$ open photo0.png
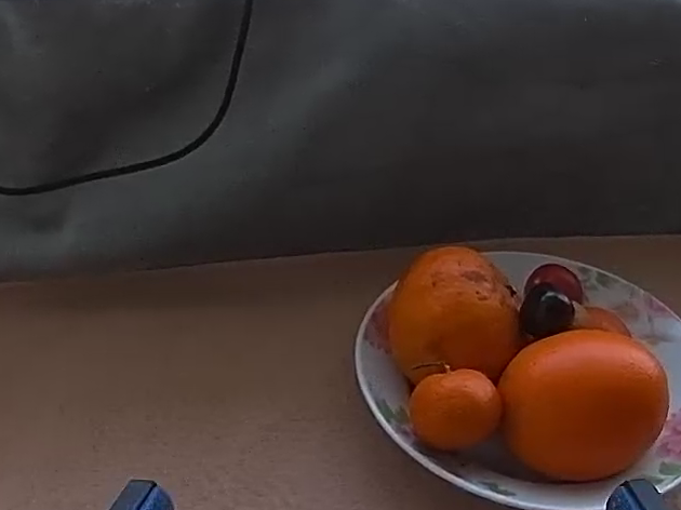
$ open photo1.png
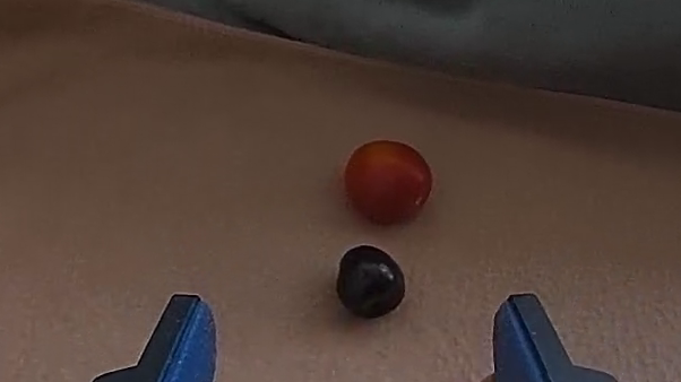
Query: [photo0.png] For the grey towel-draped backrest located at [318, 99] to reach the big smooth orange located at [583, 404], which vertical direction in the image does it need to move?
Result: Down.
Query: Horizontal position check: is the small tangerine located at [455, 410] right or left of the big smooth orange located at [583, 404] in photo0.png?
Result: Left.
